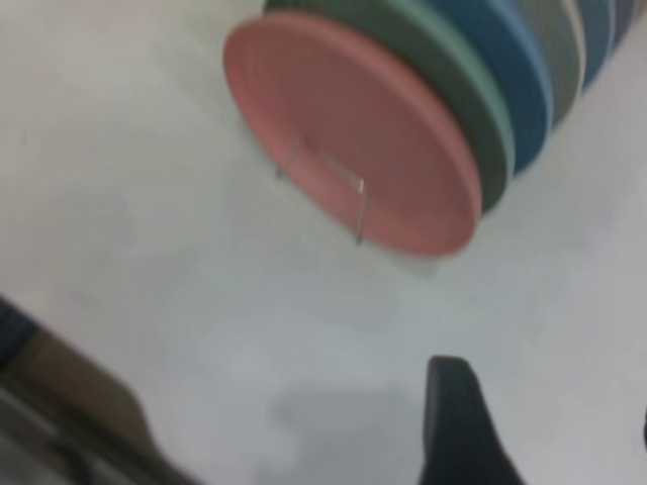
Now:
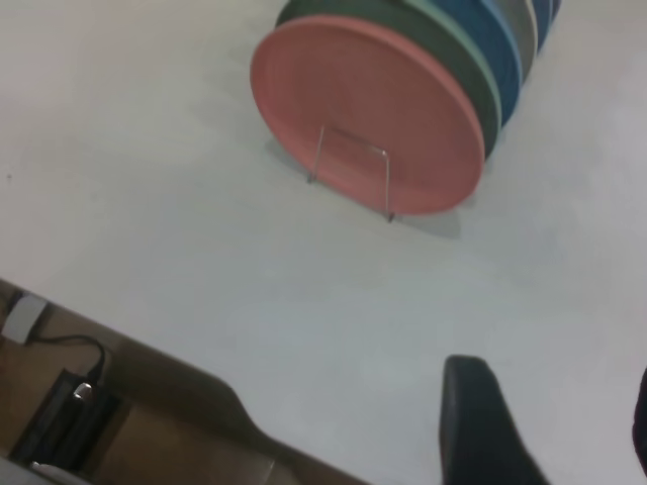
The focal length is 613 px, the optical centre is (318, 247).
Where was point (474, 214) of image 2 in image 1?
[456, 257]
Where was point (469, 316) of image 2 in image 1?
[421, 374]
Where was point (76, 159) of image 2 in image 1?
[14, 92]
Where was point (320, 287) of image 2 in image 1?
[265, 307]
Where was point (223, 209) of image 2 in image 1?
[175, 191]
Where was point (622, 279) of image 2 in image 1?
[597, 365]
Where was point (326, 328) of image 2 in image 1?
[261, 356]
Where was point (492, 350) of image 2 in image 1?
hidden
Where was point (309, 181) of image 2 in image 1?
[278, 175]
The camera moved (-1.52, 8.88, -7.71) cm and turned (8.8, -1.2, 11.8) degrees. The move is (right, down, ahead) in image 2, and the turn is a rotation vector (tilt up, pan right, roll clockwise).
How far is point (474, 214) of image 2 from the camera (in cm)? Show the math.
In image 1: (456, 257)
Lens distortion: small
Without the rotation = (456, 257) rotated by (-8.8, 1.2, -11.8) degrees = (480, 321)
Shift in y = 321 - 214 = 107 px
Pixels from centre = 321 - 247 = 74 px
Depth = (focal length × move down - pixels from centre × move ahead) / shift = (613 × 8.88 - 74 × (-7.71)) / 107 = (5443.44 - (-570.54)) / 107 = 6013.98 / 107 = 56.2 cm
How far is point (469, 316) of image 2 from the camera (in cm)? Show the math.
In image 1: (421, 374)
Lens distortion: small
Without the rotation = (421, 374) rotated by (-8.8, 1.2, -11.8) degrees = (474, 450)
Shift in y = 450 - 316 = 134 px
Pixels from centre = 450 - 247 = 203 px
Depth = (focal length × move down - pixels from centre × move ahead) / shift = (613 × 8.88 - 203 × (-7.71)) / 134 = (5443.44 - (-1565.13)) / 134 = 7008.57 / 134 = 52.3 cm
